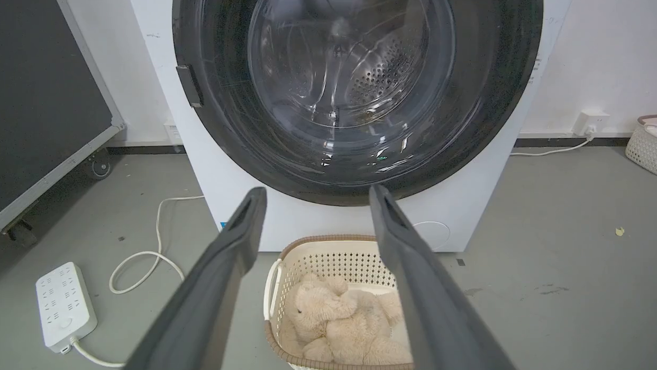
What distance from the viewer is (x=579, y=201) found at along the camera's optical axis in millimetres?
811

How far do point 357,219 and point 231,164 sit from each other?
0.293m

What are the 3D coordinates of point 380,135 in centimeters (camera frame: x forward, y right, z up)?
(47.1, 9.3, 8.9)

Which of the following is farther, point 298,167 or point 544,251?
point 544,251

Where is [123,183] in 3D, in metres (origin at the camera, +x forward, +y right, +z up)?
(1.006, -0.824, 0.004)

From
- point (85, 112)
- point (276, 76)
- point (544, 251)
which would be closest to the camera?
point (276, 76)

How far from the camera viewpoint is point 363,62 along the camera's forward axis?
416 mm

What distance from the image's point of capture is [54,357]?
1.695 ft

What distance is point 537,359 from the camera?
49.1 cm

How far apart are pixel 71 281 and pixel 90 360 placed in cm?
23.5

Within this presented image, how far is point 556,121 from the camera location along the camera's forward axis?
0.987 metres

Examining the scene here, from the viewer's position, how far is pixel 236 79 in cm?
39.6

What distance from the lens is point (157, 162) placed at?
1116 mm

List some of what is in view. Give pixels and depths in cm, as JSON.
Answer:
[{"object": "black wheeled case", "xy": [42, 100], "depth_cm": 73.9}, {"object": "door", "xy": [354, 90], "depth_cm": 44.5}]

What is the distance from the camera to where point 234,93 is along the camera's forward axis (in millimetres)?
401

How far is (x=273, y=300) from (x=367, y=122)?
0.362 m

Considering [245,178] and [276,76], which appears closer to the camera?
[276,76]

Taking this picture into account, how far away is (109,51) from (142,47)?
0.136 metres
